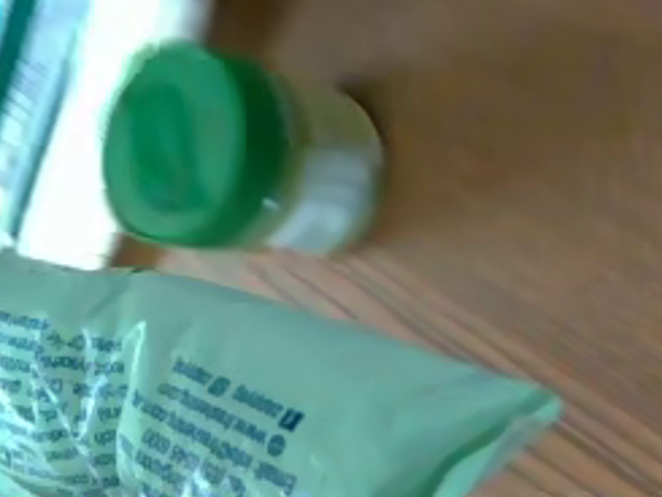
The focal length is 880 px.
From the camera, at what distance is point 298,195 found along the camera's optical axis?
290 millimetres

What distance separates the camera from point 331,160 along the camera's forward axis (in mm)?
299

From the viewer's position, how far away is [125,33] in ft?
1.194

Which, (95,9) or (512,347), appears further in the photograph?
(95,9)

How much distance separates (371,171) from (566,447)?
11.5 cm

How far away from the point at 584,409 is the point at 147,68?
0.179 m

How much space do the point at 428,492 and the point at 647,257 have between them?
22.7cm

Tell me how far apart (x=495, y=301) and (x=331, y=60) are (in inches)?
4.64

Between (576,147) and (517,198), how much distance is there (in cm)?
2.5

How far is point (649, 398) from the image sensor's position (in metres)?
0.275

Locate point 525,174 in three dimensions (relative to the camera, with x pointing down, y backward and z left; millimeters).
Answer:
(-25, -304, -64)

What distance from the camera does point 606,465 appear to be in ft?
0.920

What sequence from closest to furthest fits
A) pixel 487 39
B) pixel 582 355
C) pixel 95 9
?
1. pixel 582 355
2. pixel 487 39
3. pixel 95 9

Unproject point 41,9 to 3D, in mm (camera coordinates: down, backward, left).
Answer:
(-121, -436, 147)

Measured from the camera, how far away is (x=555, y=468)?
0.948 feet

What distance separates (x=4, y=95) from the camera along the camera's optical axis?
449 mm

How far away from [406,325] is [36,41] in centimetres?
25.0

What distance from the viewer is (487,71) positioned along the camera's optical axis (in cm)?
31.5

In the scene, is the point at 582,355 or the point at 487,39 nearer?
the point at 582,355

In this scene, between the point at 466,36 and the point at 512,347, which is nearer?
the point at 512,347

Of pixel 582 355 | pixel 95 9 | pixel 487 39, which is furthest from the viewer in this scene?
pixel 95 9

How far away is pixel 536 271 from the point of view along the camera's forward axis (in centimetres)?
29.8

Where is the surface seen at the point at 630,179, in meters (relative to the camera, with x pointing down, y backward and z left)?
(-0.021, -0.285, -0.092)
